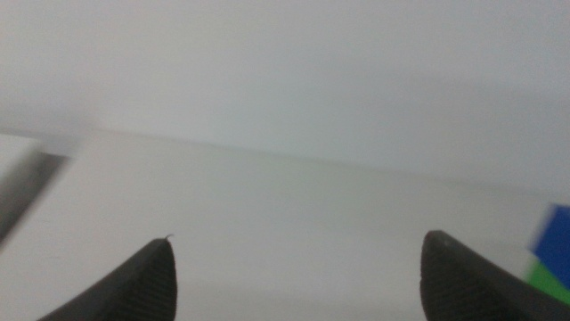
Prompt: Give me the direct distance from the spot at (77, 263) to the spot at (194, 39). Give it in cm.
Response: approximately 33.5 centimetres

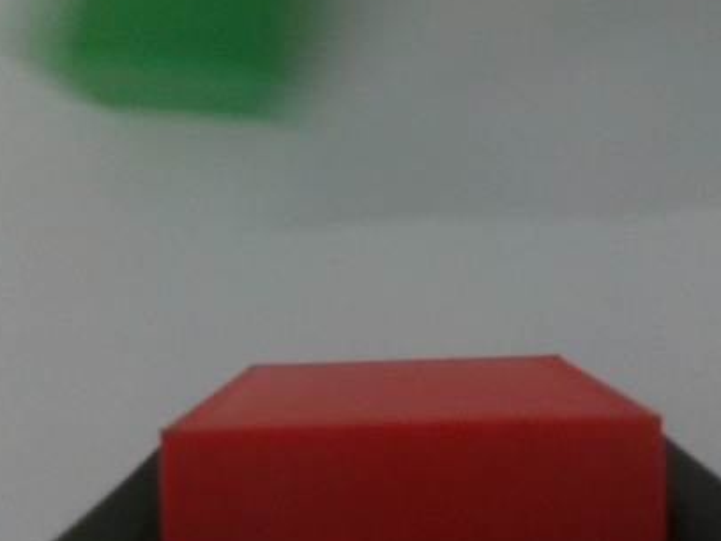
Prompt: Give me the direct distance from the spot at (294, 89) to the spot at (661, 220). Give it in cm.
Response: approximately 10.5 centimetres

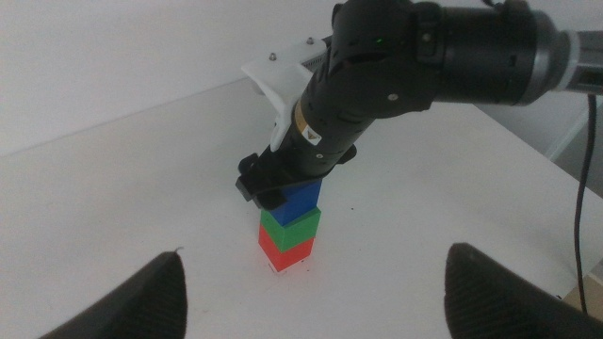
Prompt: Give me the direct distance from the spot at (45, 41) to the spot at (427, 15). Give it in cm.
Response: approximately 52.0 centimetres

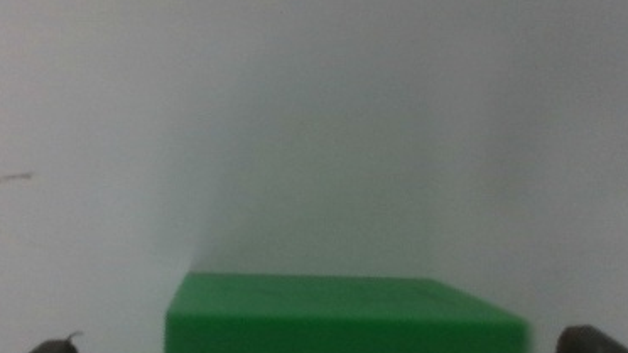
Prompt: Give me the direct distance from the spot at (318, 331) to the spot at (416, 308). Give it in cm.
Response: approximately 2.3 centimetres

